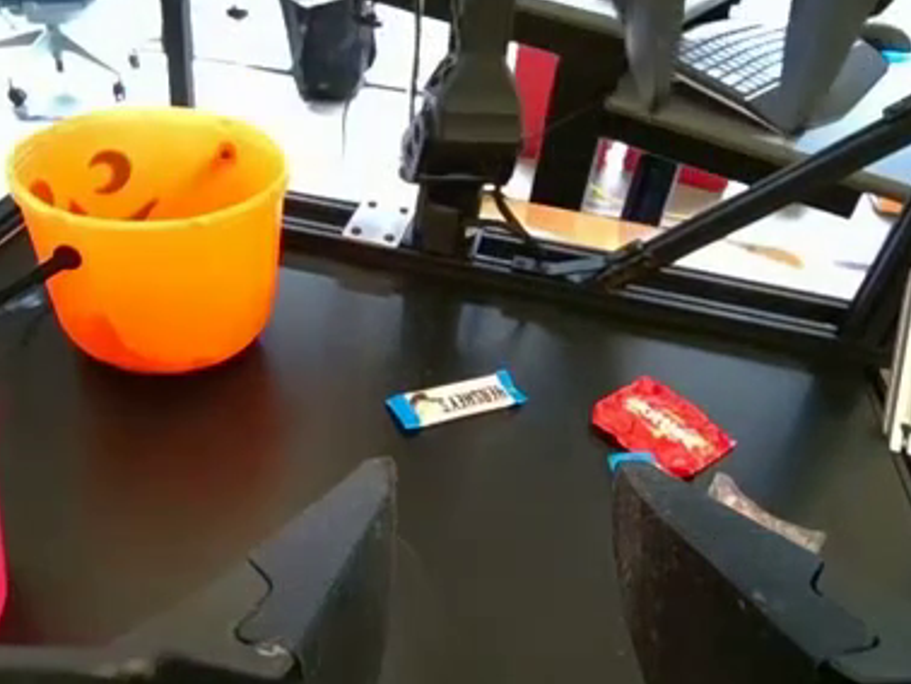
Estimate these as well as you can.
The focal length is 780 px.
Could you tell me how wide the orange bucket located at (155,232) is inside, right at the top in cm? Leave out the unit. 17
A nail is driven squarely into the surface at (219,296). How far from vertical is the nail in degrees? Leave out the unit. 83
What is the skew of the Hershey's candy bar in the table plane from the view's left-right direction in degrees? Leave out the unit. 28
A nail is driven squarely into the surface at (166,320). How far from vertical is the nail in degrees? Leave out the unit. 83
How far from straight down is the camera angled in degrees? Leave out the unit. 53
